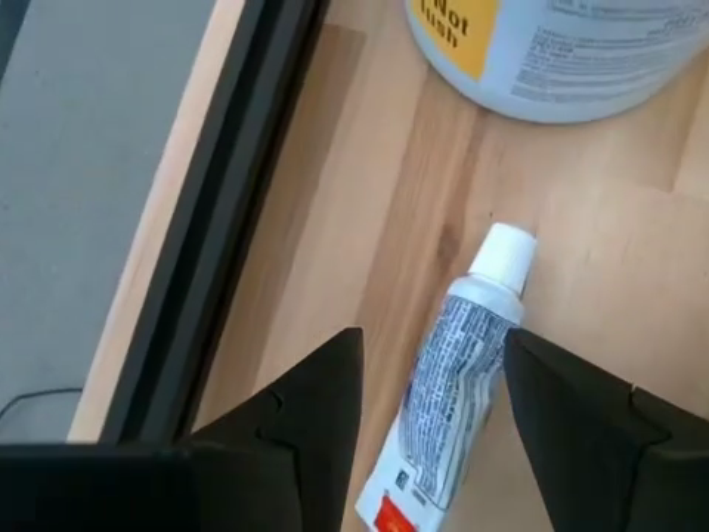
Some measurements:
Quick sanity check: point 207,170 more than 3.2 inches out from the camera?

yes

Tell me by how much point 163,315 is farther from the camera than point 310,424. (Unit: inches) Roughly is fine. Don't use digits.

three inches

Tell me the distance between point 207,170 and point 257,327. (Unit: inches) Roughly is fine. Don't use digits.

two inches

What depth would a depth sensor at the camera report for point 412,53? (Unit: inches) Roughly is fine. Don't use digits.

six inches

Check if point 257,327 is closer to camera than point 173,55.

yes

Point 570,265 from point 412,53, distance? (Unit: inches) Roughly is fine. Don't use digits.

four inches

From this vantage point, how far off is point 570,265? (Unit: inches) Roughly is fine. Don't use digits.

six inches

